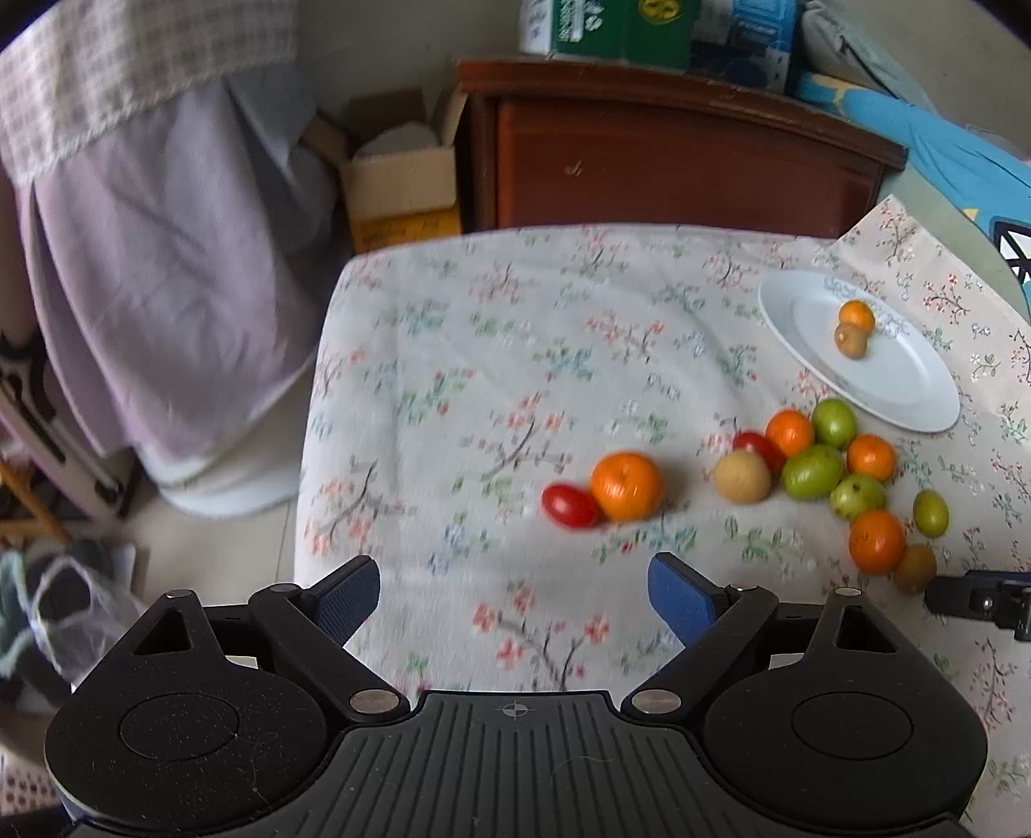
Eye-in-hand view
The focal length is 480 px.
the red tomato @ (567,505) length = 2.8 cm
